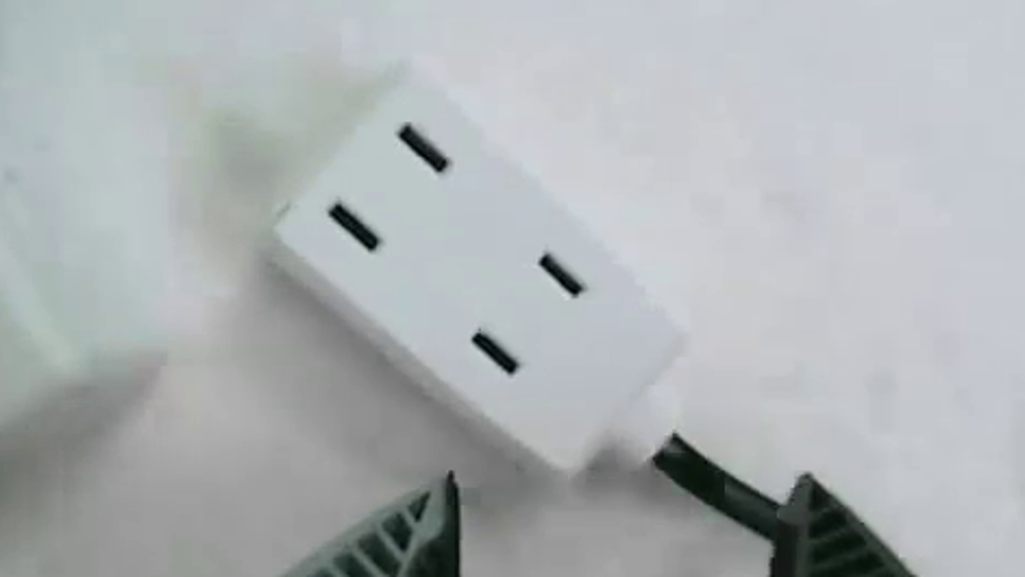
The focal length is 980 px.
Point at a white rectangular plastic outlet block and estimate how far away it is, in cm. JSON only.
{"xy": [473, 301], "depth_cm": 12.0}
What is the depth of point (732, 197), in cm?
14.6
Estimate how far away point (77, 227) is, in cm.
13.7
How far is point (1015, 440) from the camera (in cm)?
14.8
